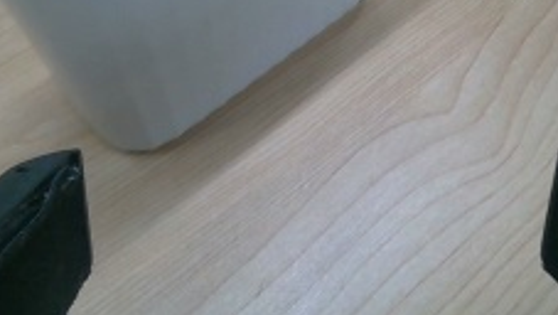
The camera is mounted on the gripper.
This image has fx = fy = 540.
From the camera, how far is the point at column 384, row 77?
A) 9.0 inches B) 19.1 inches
A
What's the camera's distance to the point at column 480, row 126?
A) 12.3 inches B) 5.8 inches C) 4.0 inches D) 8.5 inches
D
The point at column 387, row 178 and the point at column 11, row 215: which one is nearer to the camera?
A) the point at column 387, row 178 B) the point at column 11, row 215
B
